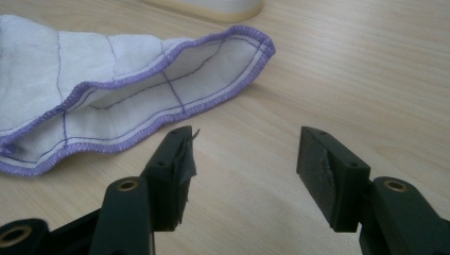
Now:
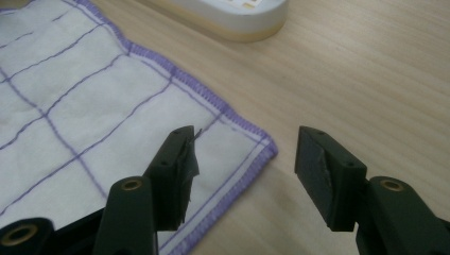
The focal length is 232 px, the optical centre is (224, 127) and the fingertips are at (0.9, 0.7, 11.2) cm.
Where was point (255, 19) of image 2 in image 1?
[238, 1]
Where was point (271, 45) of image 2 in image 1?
[256, 22]
